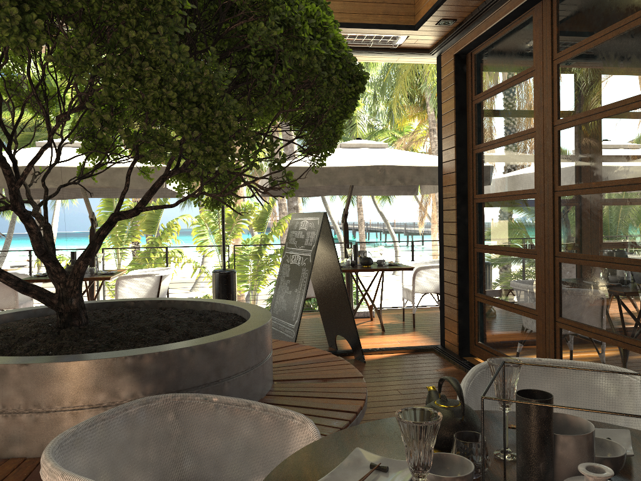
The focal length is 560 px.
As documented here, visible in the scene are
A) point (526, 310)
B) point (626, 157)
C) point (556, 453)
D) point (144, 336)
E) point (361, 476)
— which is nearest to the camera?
point (556, 453)

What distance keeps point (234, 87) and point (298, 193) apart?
5571mm

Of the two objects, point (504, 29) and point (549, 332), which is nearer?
point (549, 332)

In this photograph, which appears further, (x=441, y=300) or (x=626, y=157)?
(x=441, y=300)

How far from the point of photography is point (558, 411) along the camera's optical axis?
2014 millimetres

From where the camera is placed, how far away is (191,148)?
1738 millimetres

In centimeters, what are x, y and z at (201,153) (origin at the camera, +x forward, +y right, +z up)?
(178, -38, 24)

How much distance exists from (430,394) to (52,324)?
1.97m

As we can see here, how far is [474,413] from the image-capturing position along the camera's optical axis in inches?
53.7

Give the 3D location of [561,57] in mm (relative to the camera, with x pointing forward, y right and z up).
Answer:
(3730, 1618, 1155)

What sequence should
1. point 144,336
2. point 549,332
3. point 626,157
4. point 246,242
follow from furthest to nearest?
point 246,242 > point 549,332 > point 626,157 > point 144,336

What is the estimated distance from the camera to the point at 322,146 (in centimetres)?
240

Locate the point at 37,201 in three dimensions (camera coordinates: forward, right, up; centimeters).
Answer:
(3330, -1696, 171)

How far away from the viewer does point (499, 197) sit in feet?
15.2

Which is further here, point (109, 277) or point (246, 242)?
point (246, 242)

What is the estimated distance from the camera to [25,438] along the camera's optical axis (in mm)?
1900

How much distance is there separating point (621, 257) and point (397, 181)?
9.18ft

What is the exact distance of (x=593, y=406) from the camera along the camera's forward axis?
197cm

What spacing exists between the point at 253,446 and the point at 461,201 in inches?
156

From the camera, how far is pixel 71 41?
1419 millimetres

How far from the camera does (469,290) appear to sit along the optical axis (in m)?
5.22

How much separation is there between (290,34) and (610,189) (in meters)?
2.31

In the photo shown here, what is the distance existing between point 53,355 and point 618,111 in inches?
124
